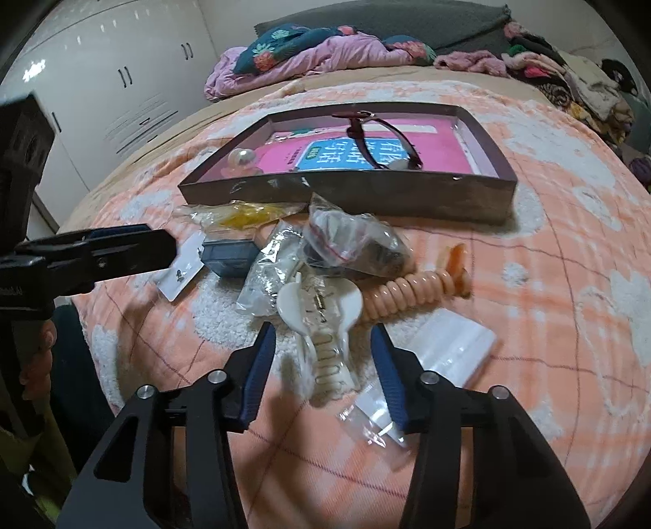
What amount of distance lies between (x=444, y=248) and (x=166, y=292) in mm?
214

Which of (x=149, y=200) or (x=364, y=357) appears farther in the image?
(x=149, y=200)

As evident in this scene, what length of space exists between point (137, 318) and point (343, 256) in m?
0.19

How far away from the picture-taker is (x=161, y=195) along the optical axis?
308 mm

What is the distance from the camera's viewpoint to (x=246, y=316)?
15.4cm

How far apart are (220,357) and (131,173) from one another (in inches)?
31.42

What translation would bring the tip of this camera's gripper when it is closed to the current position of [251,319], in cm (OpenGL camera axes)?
(-4.7, 0.4, -2.3)

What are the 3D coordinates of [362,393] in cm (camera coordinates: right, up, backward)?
(1.9, -6.0, -10.8)

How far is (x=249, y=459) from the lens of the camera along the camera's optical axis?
0.10 metres

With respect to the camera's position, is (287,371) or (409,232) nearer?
(287,371)

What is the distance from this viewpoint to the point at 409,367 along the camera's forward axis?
82 mm

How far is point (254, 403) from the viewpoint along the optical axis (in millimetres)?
74

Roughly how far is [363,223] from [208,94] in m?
1.83

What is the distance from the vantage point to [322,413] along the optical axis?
10.8cm

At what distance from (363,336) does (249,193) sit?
148 millimetres

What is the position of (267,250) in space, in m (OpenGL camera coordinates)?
(-0.035, 0.011, -0.156)

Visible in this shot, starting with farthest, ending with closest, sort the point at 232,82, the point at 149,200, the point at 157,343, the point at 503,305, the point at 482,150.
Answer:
the point at 232,82
the point at 149,200
the point at 482,150
the point at 157,343
the point at 503,305

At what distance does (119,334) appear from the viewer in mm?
171

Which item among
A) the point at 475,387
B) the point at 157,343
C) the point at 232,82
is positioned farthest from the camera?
the point at 232,82

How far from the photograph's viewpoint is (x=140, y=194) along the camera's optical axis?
1.228 ft

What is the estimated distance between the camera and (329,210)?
0.399 ft

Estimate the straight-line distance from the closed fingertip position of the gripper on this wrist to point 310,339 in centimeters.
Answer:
2.3

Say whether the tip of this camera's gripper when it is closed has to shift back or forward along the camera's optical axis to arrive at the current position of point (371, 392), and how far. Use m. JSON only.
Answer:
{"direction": "back", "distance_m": 0.022}

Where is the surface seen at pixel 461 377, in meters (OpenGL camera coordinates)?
(0.061, -0.049, -0.091)

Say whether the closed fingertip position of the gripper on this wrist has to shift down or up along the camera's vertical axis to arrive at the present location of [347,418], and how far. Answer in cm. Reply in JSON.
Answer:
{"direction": "down", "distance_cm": 3.6}

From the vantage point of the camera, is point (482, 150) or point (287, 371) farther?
point (482, 150)

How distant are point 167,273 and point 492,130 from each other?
0.46m
